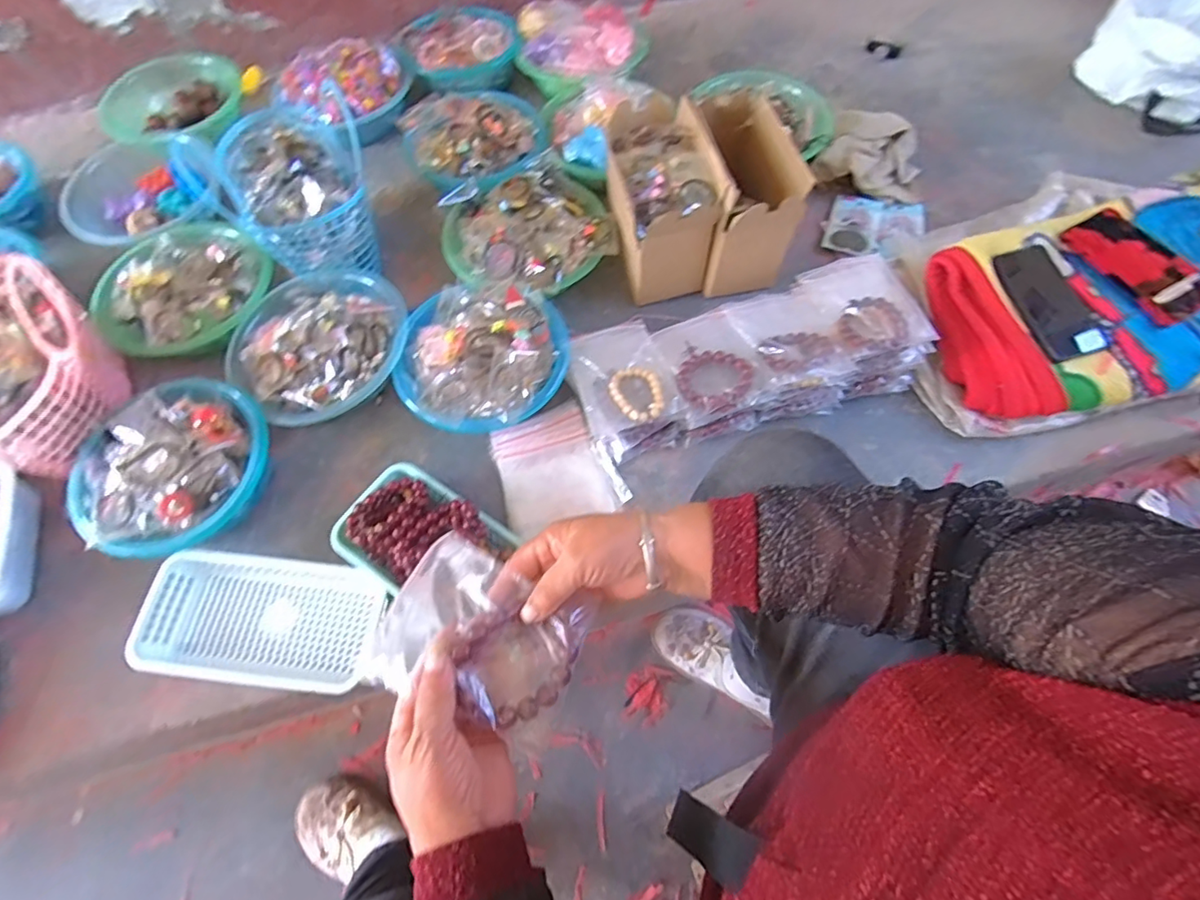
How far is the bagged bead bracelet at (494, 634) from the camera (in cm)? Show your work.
Endpoints: (395, 597), (558, 698)
Actual span: about 13.4 cm
Span in the image = sqrt((558 - 395)^2 + (698 - 597)^2) = 192 px
Focal length: about 550 px
Depth = focal length * actual span / span in the image = 550 * 13.4 / 192 = 38.4 cm
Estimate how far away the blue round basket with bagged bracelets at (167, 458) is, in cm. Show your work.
Endpoints: (71, 468), (269, 468)
Actual span: about 24.3 cm
Span in the image = 269 - 71 = 198 px
Depth = focal length * actual span / span in the image = 550 * 24.3 / 198 = 67.5 cm
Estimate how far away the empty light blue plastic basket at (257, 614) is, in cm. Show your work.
Endpoints: (141, 606), (372, 633)
Actual span: about 27.0 cm
Span in the image = sqrt((372 - 141)^2 + (633 - 606)^2) = 233 px
Depth = focal length * actual span / span in the image = 550 * 27.0 / 233 = 63.7 cm
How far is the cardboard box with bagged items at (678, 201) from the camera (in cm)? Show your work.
Endpoints: (648, 105), (694, 293)
Actual span: about 28.1 cm
Span in the image = sqrt((694 - 648)^2 + (293 - 105)^2) = 194 px
Depth = focal length * actual span / span in the image = 550 * 28.1 / 194 = 79.7 cm
